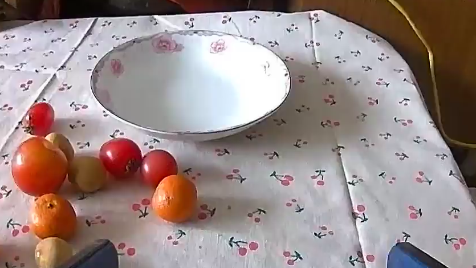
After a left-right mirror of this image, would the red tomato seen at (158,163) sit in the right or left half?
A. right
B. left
A.

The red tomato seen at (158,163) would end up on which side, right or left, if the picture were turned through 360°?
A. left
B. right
A.

